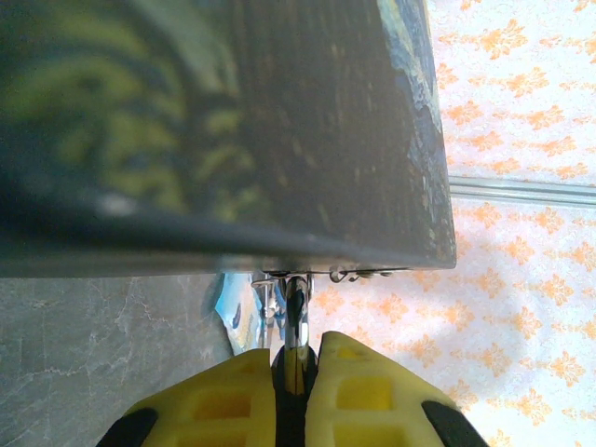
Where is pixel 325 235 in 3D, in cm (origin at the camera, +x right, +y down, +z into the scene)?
(0.6, 0.2, 6.5)

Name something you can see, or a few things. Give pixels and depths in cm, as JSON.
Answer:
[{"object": "tin", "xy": [232, 121], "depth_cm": 5.0}]

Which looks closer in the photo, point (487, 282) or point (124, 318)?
point (124, 318)

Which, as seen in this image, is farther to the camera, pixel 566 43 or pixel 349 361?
pixel 566 43

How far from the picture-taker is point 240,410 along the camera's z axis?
6.7 cm

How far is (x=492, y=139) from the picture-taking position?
2.114 ft

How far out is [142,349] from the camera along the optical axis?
0.20 metres

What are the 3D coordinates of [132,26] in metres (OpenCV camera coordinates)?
(-0.018, -0.022, 0.040)

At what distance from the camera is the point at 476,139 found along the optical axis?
65.0 centimetres

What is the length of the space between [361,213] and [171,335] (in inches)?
7.49

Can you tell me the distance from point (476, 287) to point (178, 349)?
64.0 centimetres

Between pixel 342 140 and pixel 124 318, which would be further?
pixel 124 318

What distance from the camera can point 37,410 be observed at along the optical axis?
0.417 ft

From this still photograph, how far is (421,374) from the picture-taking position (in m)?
0.66

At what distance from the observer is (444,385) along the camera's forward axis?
654 mm

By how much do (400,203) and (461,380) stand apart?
0.68 m

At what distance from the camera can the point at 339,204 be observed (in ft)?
0.23

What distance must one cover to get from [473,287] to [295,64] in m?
0.75
